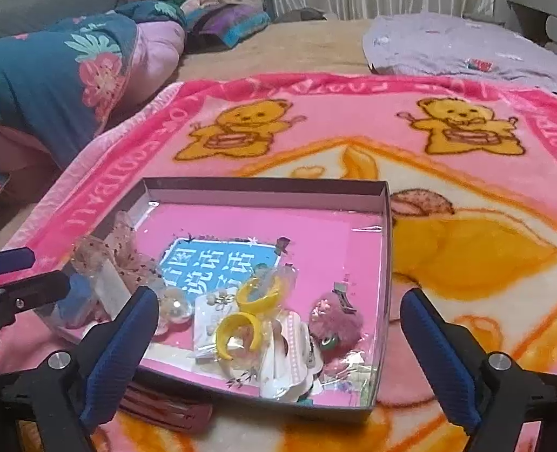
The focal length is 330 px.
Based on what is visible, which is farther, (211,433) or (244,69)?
(244,69)

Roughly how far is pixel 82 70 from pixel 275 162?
1.385 feet

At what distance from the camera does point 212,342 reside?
0.241 metres

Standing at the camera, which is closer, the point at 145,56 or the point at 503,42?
the point at 145,56

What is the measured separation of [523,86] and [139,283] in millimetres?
813

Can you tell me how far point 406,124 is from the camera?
0.478 metres

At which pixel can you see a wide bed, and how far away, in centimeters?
[297, 48], 98.8 centimeters

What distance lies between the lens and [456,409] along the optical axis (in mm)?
70

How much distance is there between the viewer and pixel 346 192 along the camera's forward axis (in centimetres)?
33.9

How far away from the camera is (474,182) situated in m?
0.350

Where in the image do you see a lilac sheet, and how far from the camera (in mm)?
(470, 56), 687 mm

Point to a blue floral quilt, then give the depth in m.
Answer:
[28, 86], 0.409 m

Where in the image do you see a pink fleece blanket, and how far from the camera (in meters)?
(524, 194), 0.315 meters

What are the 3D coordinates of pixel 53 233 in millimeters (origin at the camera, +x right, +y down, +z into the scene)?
(-337, 17, 413)

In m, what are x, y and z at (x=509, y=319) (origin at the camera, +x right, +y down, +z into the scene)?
(0.189, 0.080, 0.217)

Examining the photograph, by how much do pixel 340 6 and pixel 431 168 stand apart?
2.455m

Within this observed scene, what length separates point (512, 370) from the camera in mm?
65

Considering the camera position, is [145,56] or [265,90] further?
[145,56]

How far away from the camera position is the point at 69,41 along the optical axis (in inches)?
18.91

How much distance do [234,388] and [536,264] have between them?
0.954 feet

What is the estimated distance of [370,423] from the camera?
18.9 cm
